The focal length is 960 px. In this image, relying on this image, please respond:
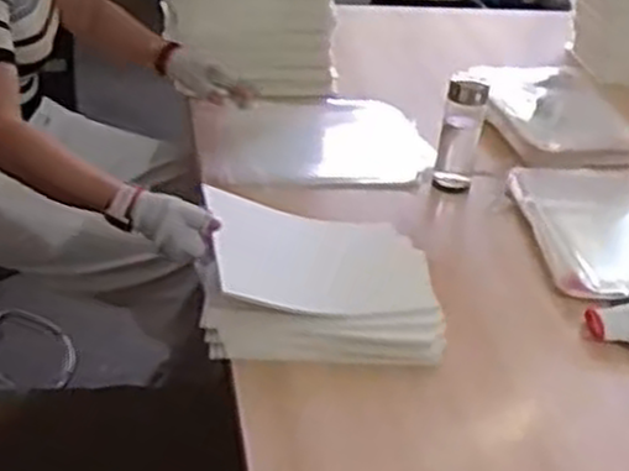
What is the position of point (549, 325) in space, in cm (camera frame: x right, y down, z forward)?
(30.7, 11.8, 124.3)

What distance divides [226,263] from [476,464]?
379 mm

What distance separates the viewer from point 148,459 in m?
1.676

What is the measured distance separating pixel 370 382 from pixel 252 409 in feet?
0.535

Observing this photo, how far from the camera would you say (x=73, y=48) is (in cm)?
228.4

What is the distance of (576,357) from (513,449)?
182 millimetres

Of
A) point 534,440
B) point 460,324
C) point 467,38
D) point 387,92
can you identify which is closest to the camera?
point 534,440

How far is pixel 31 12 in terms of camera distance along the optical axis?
1368mm

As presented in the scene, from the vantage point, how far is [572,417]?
113.1 centimetres

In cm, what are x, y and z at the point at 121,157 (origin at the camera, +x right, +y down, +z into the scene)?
(-33.5, -13.5, 168.8)

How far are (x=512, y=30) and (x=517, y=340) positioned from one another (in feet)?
4.576

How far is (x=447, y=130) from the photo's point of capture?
1.509 m

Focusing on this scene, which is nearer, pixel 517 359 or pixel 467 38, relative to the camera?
pixel 517 359

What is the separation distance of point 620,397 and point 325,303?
38.4 centimetres

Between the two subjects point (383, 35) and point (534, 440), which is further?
point (383, 35)

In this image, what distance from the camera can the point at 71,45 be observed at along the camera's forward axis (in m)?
2.309

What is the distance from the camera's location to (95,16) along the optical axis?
1701 millimetres

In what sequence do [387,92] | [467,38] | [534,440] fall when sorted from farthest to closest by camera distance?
[467,38]
[387,92]
[534,440]

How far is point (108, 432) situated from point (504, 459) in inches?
31.98

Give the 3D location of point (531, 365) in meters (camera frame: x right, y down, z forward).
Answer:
(0.272, 0.162, 1.188)

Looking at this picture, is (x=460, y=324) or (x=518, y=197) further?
(x=518, y=197)

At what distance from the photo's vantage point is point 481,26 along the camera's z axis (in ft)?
7.796

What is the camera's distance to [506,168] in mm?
1570
